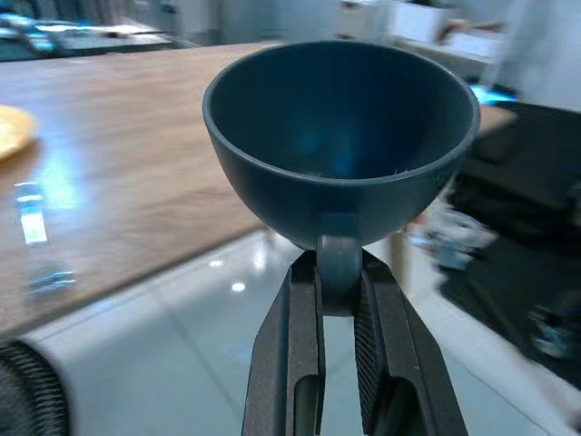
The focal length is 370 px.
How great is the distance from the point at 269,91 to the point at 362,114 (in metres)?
0.044

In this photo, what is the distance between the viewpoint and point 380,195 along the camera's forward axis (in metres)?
0.094

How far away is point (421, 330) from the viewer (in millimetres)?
75

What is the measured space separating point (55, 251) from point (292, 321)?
23.5cm

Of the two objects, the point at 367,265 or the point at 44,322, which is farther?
the point at 44,322

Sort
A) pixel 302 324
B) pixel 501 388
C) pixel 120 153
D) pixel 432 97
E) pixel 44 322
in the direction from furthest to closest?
pixel 501 388, pixel 120 153, pixel 44 322, pixel 432 97, pixel 302 324

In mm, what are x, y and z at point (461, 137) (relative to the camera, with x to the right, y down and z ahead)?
(53, -23, 113)

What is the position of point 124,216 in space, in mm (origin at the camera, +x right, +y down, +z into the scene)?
(-128, 2, 281)

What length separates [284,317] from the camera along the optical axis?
0.077 m

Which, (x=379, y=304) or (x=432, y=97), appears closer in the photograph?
(x=379, y=304)

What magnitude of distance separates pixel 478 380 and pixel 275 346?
1.018 meters

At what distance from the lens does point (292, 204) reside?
0.100m

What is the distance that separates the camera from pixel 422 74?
13.8cm

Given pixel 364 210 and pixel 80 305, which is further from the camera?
pixel 80 305

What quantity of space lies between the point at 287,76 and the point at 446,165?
0.279ft

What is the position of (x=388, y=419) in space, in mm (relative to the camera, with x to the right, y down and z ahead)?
(19, 40, 70)

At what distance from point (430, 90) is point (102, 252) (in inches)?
8.88

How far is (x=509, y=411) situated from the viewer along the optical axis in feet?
2.733

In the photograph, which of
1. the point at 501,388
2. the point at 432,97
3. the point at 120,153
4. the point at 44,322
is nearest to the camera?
the point at 432,97

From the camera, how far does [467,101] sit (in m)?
0.114

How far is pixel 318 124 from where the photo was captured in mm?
170

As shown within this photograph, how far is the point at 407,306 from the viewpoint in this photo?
3.14 inches

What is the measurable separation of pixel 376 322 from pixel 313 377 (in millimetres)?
18
